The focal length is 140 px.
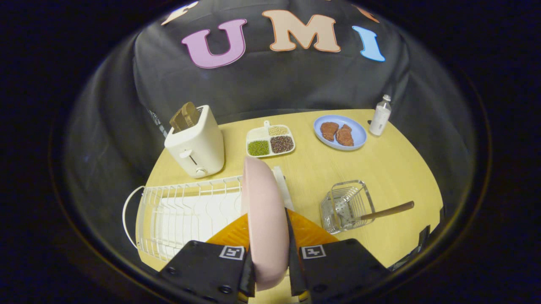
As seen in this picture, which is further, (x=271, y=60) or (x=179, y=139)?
(x=271, y=60)

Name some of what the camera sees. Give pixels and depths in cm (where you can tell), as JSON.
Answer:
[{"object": "pale pink round plate", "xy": [263, 219], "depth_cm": 8.5}, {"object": "brown wooden-handled spoon", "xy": [380, 213], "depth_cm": 14.7}, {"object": "clear wire-and-plastic basket", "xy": [347, 207]}, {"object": "white wire dish rack", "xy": [186, 215]}]

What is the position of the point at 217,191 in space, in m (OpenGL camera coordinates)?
(-0.151, -0.104, -0.335)

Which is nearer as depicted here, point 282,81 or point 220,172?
point 220,172

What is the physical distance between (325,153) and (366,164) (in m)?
0.146

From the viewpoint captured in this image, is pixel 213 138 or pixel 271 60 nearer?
pixel 213 138

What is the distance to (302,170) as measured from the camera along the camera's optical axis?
383 mm

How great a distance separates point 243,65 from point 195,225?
0.713 m

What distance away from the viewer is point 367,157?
0.392 meters

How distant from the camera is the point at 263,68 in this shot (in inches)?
20.27

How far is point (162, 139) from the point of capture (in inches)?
25.61

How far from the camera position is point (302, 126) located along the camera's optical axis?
0.554 m

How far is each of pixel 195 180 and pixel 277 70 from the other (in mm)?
633

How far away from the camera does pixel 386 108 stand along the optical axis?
0.351 metres

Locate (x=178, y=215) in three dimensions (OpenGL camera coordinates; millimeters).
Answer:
(-261, -181, -274)

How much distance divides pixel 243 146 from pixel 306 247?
44.3 centimetres

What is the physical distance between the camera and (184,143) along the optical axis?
0.875ft

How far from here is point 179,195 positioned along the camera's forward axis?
32.8 centimetres
